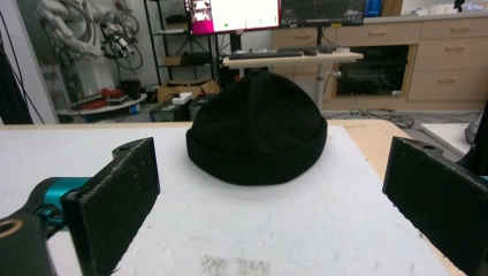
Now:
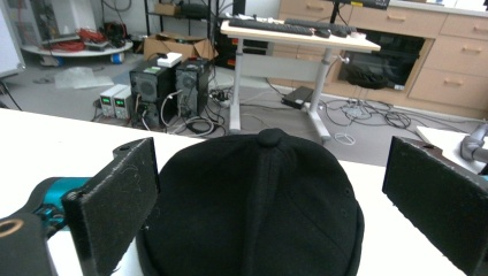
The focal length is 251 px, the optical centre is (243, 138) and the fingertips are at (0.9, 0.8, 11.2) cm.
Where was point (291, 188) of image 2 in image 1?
[275, 100]
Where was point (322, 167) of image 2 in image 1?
[293, 90]
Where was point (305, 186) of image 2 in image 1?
[284, 102]
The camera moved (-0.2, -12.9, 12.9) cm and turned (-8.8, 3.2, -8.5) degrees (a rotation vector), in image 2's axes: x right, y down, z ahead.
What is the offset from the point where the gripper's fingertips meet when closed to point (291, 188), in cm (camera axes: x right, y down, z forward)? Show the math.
Same point in image 1: (275, 100)
Lens distortion: small
Corrected for the turn = (275, 100) rotated by (8.8, -3.2, 8.5) degrees = (270, 64)
Shift in y = 64 - 188 = -124 px
Pixels from centre = 64 - 138 = -74 px
Depth = (focal length * move down - pixels from centre * move ahead) / shift = (251 * (-12.9) - (-74) * 12.9) / (-124) = (-3237.9 - (-954.6)) / (-124) = -2283.3 / (-124) = 18.4 cm
Right of the camera = (x - centre x) * depth / focal length = (291 - 243) * 18.4 / 251 = 3.5 cm
Down from the camera = (y - centre y) * depth / focal length = (188 - 138) * 18.4 / 251 = 3.7 cm
From the fingertips = (right, down, depth) - fingertips = (3.5, 3.7, 18.4) - (0.9, 0.8, 11.2) = (2.6, 2.9, 7.2) cm
If I closed now, would that point be between the fingertips? no
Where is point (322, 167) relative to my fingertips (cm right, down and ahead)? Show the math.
Same point in image 1: (293, 90)
Lens distortion: small
Corrected for the turn = (293, 90) rotated by (8.8, -3.2, 8.5) degrees = (290, 57)
Shift in y = 57 - 167 = -110 px
Pixels from centre = 57 - 138 = -81 px
Depth = (focal length * move down - pixels from centre * move ahead) / shift = (251 * (-12.9) - (-81) * 12.9) / (-110) = (-3237.9 - (-1044.9)) / (-110) = -2193 / (-110) = 19.9 cm
Right of the camera = (x - centre x) * depth / focal length = (322 - 243) * 19.9 / 251 = 6.3 cm
Down from the camera = (y - centre y) * depth / focal length = (167 - 138) * 19.9 / 251 = 2.3 cm
From the fingertips = (right, down, depth) - fingertips = (6.3, 2.3, 19.9) - (0.9, 0.8, 11.2) = (5.4, 1.5, 8.7) cm
If I closed now, would that point be between the fingertips? no
